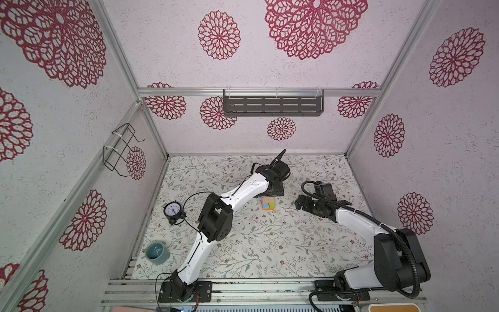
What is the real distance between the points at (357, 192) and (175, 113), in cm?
108.9
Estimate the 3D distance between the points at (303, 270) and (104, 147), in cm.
93.3
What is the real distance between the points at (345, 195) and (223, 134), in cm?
77.3
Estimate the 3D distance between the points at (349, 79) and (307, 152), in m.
0.48
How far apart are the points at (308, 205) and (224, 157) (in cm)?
62.0
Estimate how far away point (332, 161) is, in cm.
120.9
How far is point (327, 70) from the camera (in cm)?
88.6
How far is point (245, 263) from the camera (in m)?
0.83
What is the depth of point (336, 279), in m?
0.69
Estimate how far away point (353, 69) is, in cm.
88.6
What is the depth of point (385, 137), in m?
0.96
